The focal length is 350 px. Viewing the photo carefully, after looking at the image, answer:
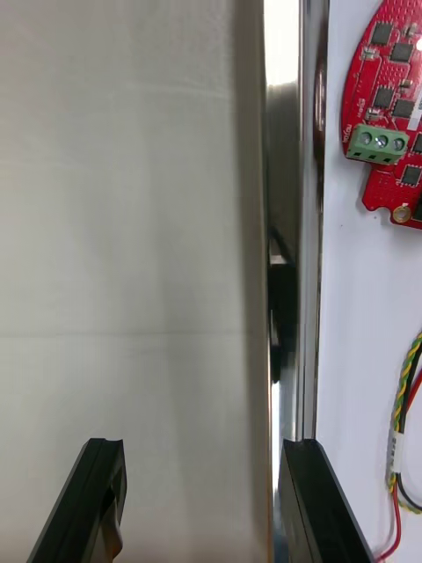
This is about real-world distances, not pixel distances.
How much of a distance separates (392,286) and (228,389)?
0.08 m

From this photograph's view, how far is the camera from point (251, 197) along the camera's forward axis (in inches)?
5.19

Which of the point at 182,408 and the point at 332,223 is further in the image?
the point at 182,408

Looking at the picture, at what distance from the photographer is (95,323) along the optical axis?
150 mm

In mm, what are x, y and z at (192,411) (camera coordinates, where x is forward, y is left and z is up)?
(165, 5, -62)

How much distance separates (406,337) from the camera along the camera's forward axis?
0.15 m

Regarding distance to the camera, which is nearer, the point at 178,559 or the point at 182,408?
the point at 182,408

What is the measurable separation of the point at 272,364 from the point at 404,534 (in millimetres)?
133

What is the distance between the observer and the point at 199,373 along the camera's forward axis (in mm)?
158

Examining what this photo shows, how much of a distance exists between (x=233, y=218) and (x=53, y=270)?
3.01 inches

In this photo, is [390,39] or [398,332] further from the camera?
[398,332]

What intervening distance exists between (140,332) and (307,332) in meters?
0.07

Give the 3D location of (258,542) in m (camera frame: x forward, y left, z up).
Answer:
(0.194, -0.031, -0.148)

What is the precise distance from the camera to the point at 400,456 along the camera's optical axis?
0.17 m

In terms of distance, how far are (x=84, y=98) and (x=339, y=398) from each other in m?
0.16

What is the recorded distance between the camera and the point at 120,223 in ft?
0.45

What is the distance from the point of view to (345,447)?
16.8cm

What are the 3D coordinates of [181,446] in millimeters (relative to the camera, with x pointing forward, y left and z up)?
(171, 11, -82)

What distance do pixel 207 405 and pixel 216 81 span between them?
135 millimetres

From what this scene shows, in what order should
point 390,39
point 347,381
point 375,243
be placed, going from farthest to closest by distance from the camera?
point 347,381, point 375,243, point 390,39

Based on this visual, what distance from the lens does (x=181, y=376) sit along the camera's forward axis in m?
0.16

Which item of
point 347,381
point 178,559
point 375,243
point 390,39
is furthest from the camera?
point 178,559

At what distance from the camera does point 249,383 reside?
15.9cm
